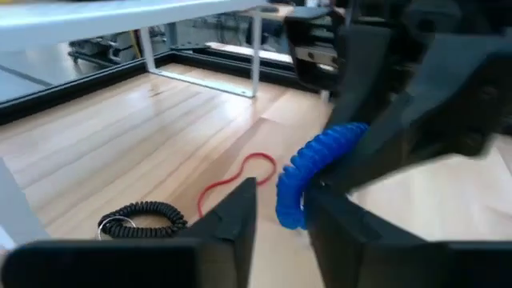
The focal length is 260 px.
<question>How far would my fingertips travel in a straight line to get to the black coil at (114, 228)?
(A) 13cm (B) 19cm</question>
<answer>(A)</answer>
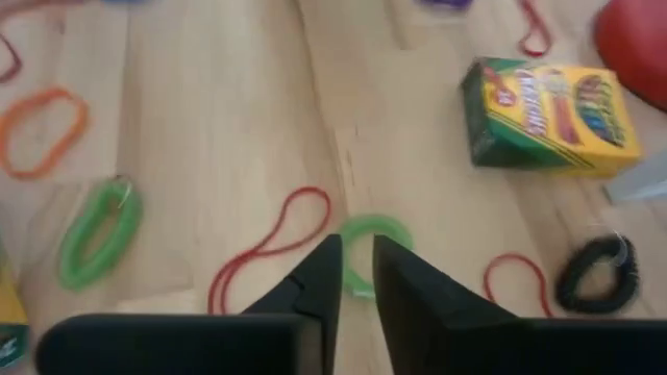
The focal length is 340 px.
<question>How far would my fingertips travel in a straight line to get to the box at (547, 119)?
(A) 38cm (B) 18cm (C) 26cm</question>
<answer>(B)</answer>
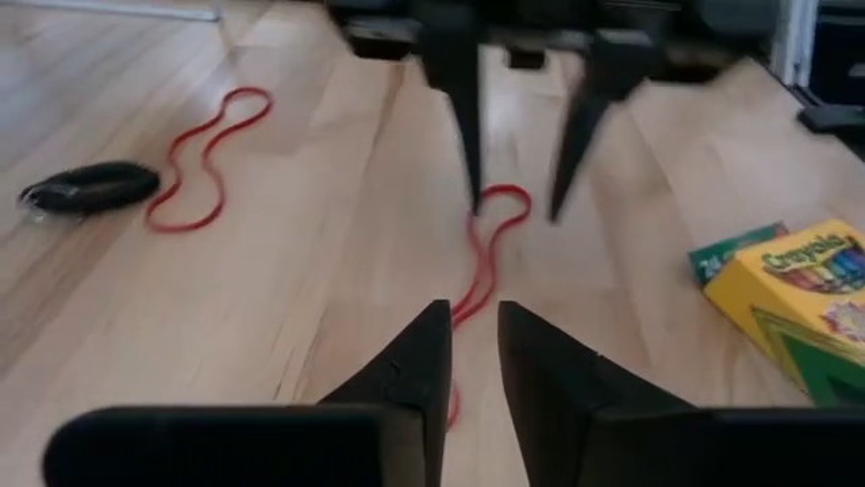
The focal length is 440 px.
<question>How far would my fingertips travel in a straight line to get to the crayon box at (788, 284)?
(A) 58cm (B) 24cm (C) 15cm (D) 37cm</question>
<answer>(C)</answer>
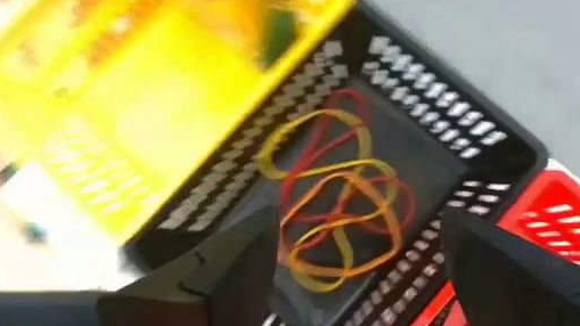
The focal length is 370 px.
<question>How far would my fingertips travel in a straight line to get to the yellow basket at (121, 81)?
(A) 55cm (B) 32cm (C) 18cm (D) 10cm</question>
<answer>(C)</answer>
